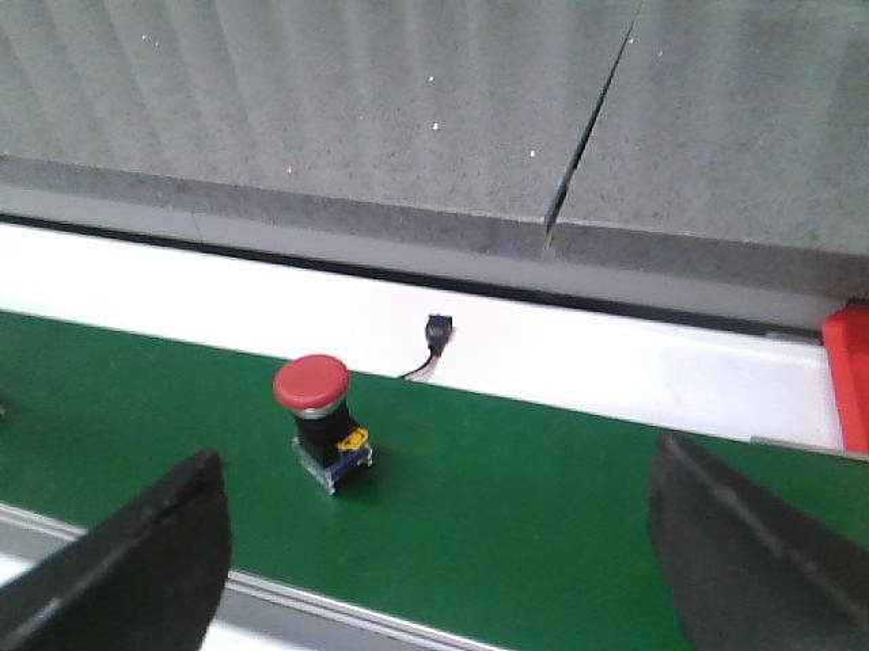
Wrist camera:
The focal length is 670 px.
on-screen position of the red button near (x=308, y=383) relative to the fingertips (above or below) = Above.
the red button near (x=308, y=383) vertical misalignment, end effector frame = Down: 7.4 centimeters.
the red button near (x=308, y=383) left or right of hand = Left.
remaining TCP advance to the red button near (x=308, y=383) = 18.9 centimeters.
